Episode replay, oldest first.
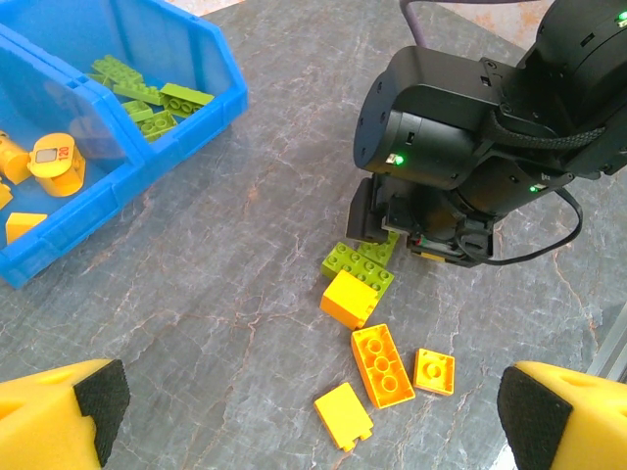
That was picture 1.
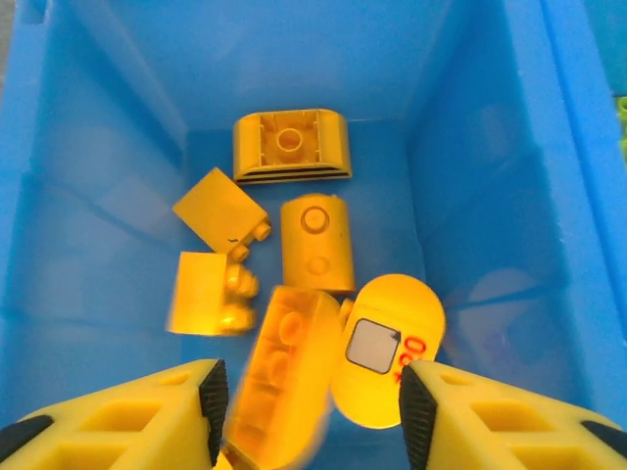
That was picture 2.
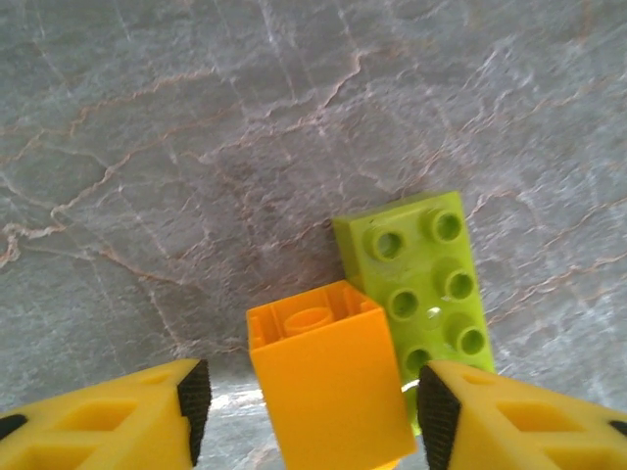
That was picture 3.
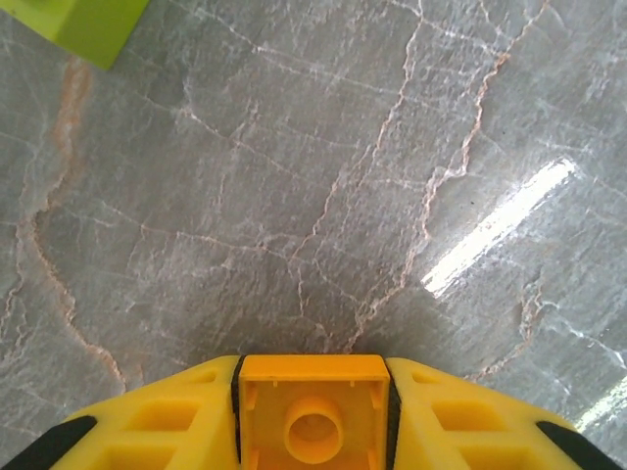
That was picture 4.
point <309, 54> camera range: 0.083 meters
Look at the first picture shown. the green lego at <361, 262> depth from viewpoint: 0.372 meters
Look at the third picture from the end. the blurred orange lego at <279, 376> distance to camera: 0.139 meters
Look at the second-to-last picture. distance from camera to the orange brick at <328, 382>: 0.087 meters
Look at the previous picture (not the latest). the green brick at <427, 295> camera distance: 0.102 meters
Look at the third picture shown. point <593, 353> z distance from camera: 0.139 meters
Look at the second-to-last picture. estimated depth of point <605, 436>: 0.059 meters
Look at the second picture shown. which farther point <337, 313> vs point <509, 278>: point <337, 313>
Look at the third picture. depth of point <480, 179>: 0.123 meters
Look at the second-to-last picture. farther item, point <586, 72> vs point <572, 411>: point <586, 72>
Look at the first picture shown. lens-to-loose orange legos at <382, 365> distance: 0.323 meters
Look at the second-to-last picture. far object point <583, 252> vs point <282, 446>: point <583, 252>
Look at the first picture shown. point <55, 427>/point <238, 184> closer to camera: point <55, 427>
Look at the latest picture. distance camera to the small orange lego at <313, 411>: 0.078 meters
